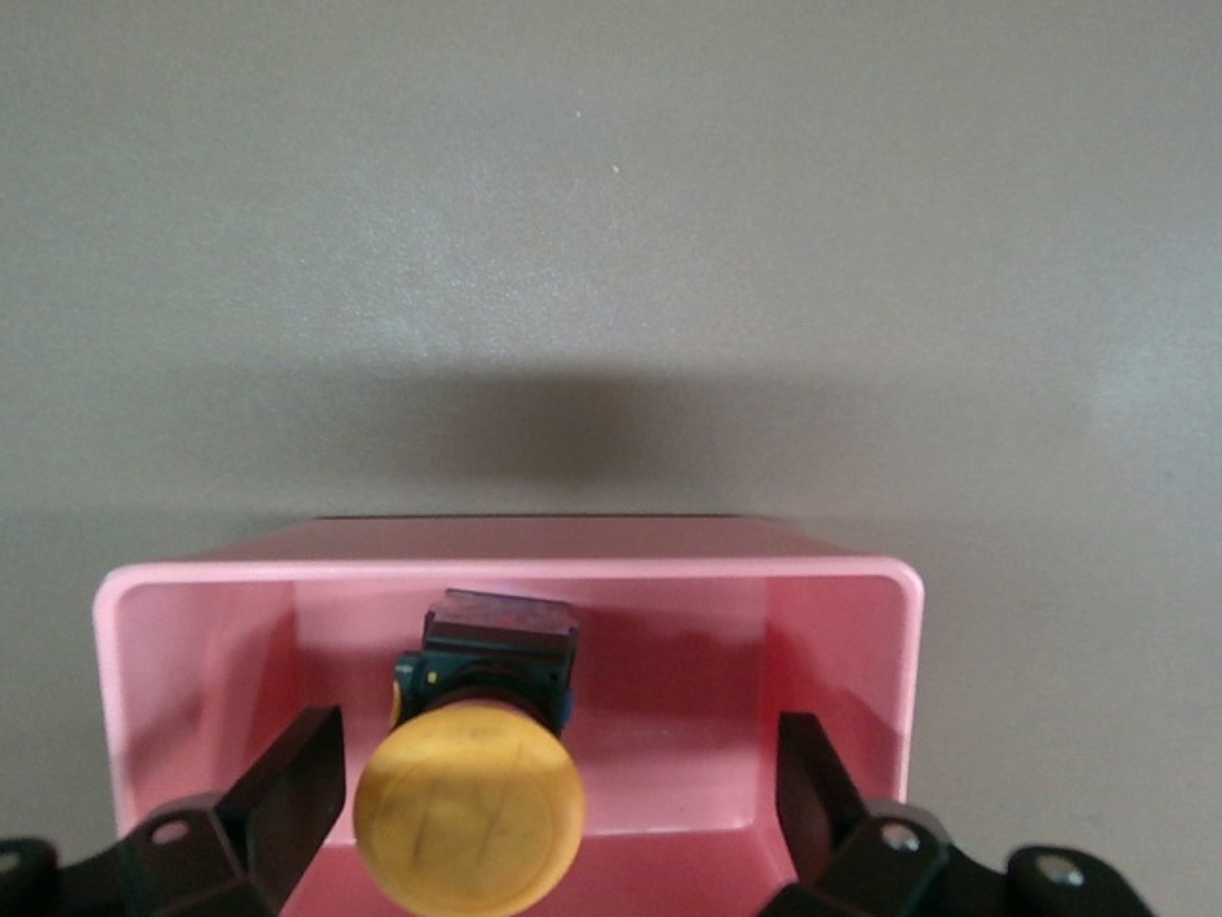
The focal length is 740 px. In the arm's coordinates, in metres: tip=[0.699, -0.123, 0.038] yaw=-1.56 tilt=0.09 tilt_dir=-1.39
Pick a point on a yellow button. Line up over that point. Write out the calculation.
Yellow button: at (468, 816)
Where the gripper would land: (567, 730)
Offset right in the image: about -0.018 m
Offset up in the image: about 0.005 m (measured parallel to the ground, though from here the point appears below the landing spot)
Image right, in the arm's axes = (cos(yaw), sin(yaw)) = (cos(-1.56), sin(-1.56)) = (0.011, -1.000)
Image up, in the arm's axes = (-sin(yaw), cos(yaw)) = (1.000, 0.011)
Move = offset right * image right + offset up * image up = -0.018 * (0.011, -1.000) + 0.005 * (1.000, 0.011) = (0.005, 0.018) m
New position = tip + move = (0.699, -0.123) + (0.005, 0.018) = (0.704, -0.105) m
Distance to move = sqrt(0.005^2 + 0.018^2) = 0.019 m
Lined up already (within 0.02 m)? 0.019 < 0.02, so yes
